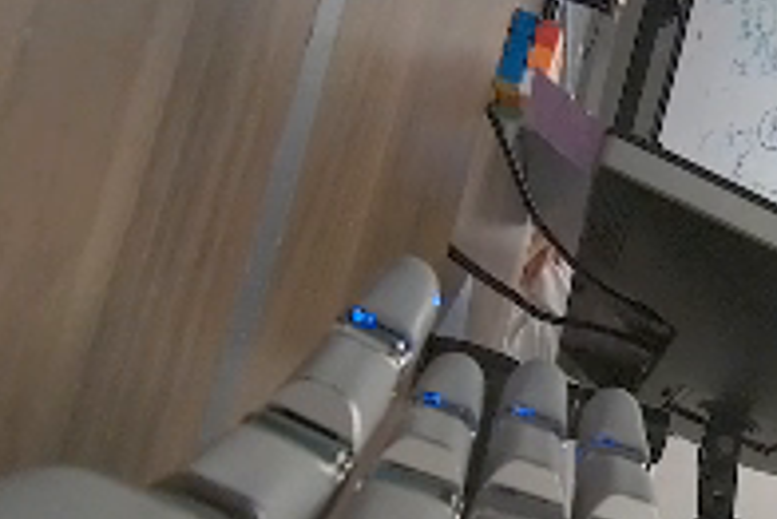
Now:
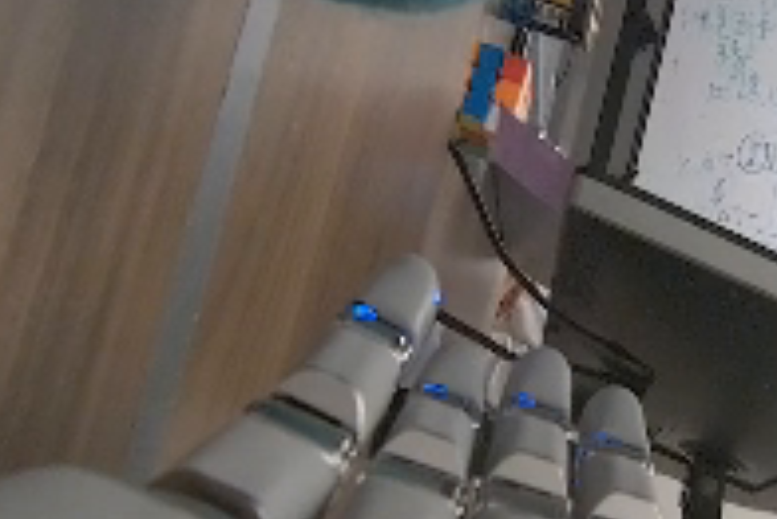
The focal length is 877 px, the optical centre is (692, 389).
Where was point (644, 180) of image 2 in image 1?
[670, 146]
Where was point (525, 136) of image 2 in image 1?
[557, 99]
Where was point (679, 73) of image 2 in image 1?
[703, 47]
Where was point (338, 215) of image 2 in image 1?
[393, 162]
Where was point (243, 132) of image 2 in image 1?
[322, 76]
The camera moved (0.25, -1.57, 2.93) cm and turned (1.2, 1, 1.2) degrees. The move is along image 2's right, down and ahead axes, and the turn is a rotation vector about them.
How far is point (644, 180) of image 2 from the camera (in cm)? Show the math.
Same point in image 1: (670, 146)
Lens distortion: small, but non-square pixels can throw off triangulation
Depth by eye ~ 207.1 cm
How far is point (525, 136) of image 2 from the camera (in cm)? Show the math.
Same point in image 1: (557, 99)
Lens distortion: small, but non-square pixels can throw off triangulation
Depth by eye ~ 56.3 cm
